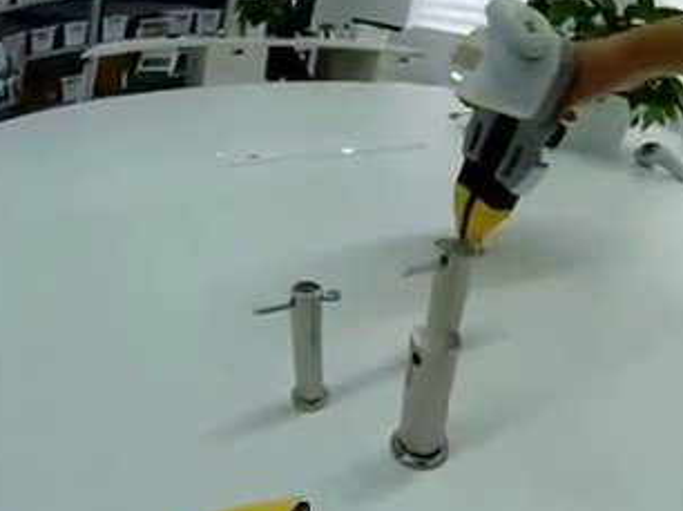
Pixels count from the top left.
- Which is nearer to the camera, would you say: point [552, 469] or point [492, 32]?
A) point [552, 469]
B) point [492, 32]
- A
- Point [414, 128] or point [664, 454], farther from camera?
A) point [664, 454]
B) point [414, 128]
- B
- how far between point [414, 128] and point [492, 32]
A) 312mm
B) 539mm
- B
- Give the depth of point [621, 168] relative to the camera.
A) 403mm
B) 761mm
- B
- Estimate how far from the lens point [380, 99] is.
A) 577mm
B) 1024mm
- B
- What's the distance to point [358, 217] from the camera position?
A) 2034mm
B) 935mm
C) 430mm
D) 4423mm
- C
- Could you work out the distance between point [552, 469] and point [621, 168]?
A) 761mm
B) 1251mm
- A
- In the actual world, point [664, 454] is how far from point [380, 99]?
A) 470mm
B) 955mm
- B
